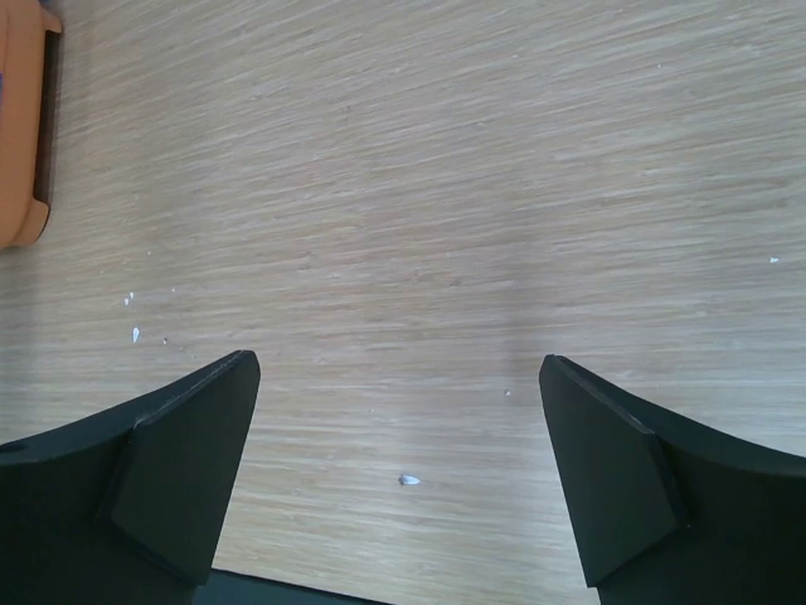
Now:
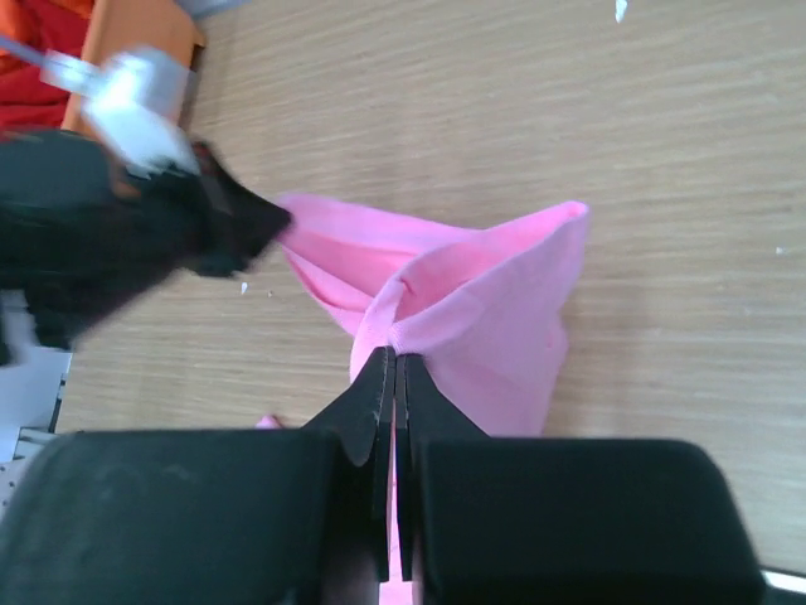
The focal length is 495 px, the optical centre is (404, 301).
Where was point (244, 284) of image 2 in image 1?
[135, 329]
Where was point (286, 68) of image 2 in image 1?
[156, 54]
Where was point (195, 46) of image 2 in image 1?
[48, 33]
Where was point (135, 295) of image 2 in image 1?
moved
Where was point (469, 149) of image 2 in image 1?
[376, 144]
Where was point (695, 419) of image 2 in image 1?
hidden
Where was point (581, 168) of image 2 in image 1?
[514, 161]
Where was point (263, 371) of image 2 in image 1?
hidden
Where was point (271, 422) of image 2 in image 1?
hidden
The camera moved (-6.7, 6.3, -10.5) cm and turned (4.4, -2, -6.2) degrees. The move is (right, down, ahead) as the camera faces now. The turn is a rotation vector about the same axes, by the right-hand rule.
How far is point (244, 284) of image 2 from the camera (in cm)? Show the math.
Same point in image 1: (135, 329)
Lens distortion: small
Without the rotation = (135, 329) rotated by (-4.4, 2, 6.2) degrees = (152, 338)
Parallax in x = 152 − 244 = -92 px
Pixels from centre = 152 − 404 = -252 px
Depth = (focal length × move right − pixels from centre × move ahead) ÷ parallax = (495 × (-6.7) − (-252) × (-10.5)) ÷ (-92) = (-3316.5 − 2646) ÷ (-92) = -5962.5 ÷ (-92) = 64.8 cm
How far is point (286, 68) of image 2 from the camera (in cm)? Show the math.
Same point in image 1: (156, 54)
Lens distortion: small
Without the rotation = (156, 54) rotated by (-4.4, 2, 6.2) degrees = (210, 80)
Parallax in x = 210 − 286 = -76 px
Pixels from centre = 210 − 404 = -194 px
Depth = (focal length × move right − pixels from centre × move ahead) ÷ parallax = (495 × (-6.7) − (-194) × (-10.5)) ÷ (-76) = (-3316.5 − 2037) ÷ (-76) = -5353.5 ÷ (-76) = 70.4 cm
